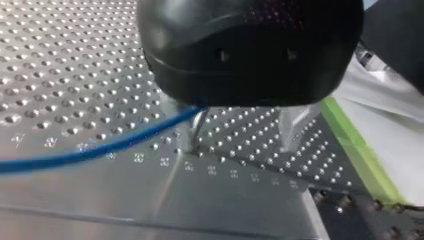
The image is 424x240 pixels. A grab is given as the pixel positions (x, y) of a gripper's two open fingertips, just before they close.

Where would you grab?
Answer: [[120, 128], [169, 144]]

